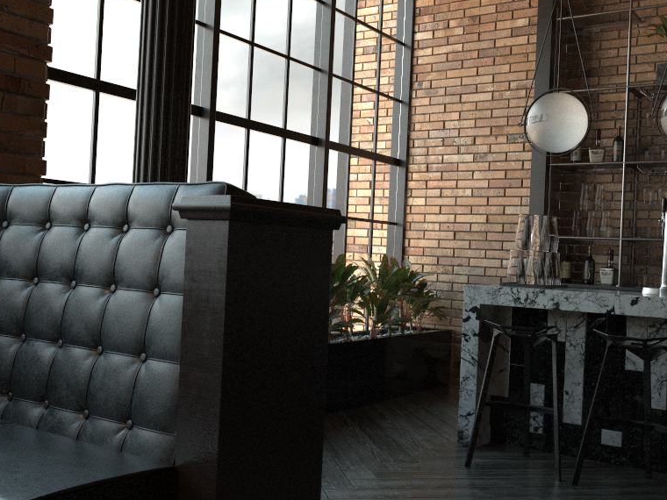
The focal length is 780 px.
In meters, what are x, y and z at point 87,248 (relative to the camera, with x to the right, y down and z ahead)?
(-0.71, 0.00, 2.26)

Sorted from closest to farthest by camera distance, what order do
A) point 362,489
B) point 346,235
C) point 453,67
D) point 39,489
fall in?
point 39,489 → point 362,489 → point 346,235 → point 453,67

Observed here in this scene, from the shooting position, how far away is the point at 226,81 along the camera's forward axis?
16.4 ft

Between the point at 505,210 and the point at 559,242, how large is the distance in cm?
56

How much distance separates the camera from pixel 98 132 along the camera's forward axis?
418cm

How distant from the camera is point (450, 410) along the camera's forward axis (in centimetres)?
537

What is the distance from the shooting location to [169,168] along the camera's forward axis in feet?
9.25

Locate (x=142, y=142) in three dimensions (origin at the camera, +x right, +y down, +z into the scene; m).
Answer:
(-0.69, -0.39, 2.83)

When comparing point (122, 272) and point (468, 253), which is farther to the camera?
point (468, 253)

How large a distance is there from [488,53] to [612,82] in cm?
101

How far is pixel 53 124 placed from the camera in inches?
155

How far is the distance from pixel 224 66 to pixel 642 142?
3.33 metres

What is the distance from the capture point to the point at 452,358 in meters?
6.49

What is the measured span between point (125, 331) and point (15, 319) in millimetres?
487

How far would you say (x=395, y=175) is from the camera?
6787 mm

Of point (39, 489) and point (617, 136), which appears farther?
point (617, 136)

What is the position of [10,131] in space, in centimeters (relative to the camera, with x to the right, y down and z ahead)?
(-146, -54, 353)

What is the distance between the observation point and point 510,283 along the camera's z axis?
444 centimetres

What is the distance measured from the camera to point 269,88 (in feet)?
17.5

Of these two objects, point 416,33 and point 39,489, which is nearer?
point 39,489

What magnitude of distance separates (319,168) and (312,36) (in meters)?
0.97

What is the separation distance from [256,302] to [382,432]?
9.45 feet

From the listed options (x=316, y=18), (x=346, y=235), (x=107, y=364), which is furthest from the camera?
(x=346, y=235)
